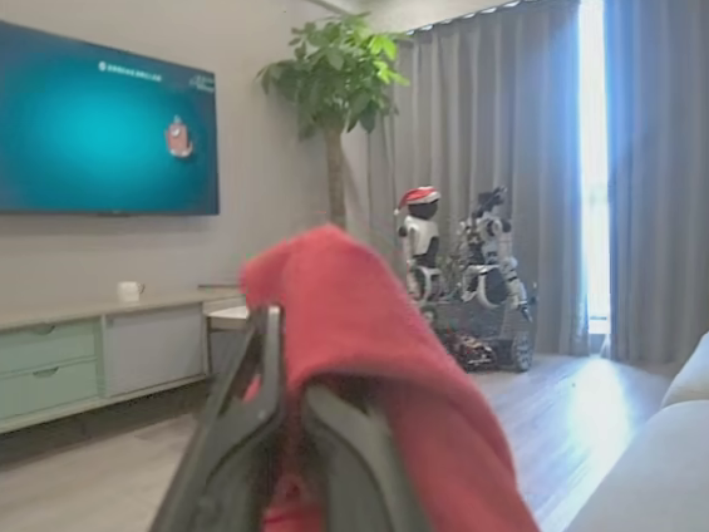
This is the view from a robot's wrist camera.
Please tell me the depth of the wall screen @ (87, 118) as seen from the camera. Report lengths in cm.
243.0

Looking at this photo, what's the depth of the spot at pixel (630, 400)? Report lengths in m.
2.721

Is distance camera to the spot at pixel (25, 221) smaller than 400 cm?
Yes

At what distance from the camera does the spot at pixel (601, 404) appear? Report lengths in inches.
104.3

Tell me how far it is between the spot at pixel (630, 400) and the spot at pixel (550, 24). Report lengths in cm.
220.6

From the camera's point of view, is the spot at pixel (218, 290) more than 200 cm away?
Yes

